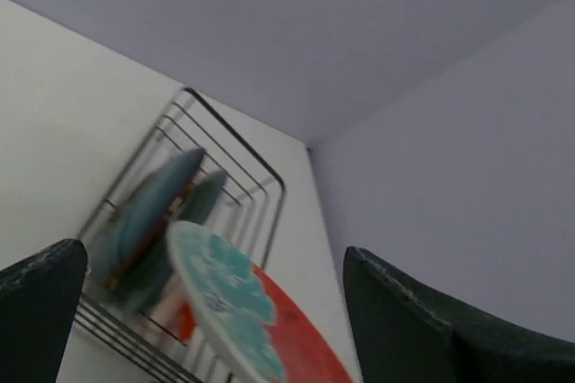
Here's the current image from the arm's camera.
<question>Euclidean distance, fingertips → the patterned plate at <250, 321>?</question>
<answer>24 cm</answer>
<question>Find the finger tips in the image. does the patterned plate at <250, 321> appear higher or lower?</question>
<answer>lower</answer>
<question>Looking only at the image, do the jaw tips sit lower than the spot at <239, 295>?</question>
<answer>no</answer>
